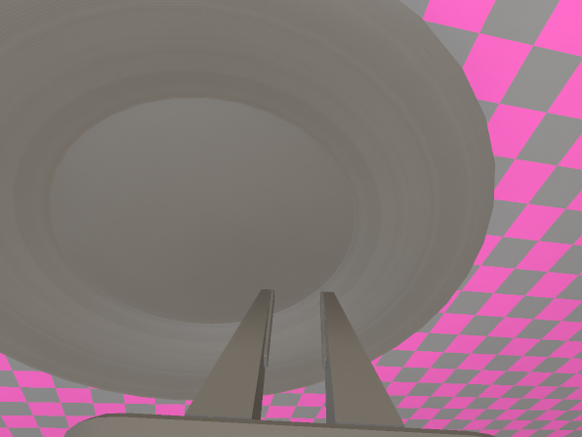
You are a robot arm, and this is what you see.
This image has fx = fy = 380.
Operator: Kindly provide the distance between the plate @ (x=213, y=173) and the point at (x=504, y=327). Give it in cm. Return JSON.
Robot: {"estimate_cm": 17.0}
Operator: Tell me the distance between the point at (x=580, y=139) and the point at (x=214, y=358). Give it in cm. Return JSON.
Robot: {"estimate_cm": 16.3}
Operator: I'd like to know the distance between the point at (x=84, y=415) and the point at (x=452, y=20). Give it in cm. Return JSON.
Robot: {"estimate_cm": 26.2}
